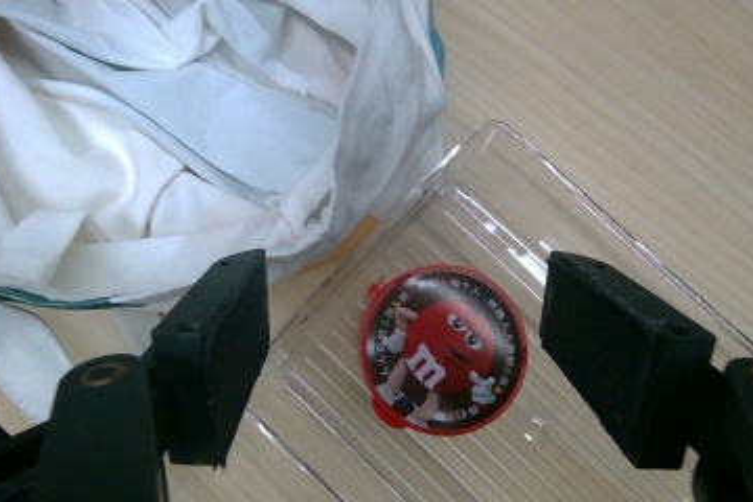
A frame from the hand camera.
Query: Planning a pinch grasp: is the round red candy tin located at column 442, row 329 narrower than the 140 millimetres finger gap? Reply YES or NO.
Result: YES
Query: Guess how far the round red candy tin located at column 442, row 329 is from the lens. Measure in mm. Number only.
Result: 171
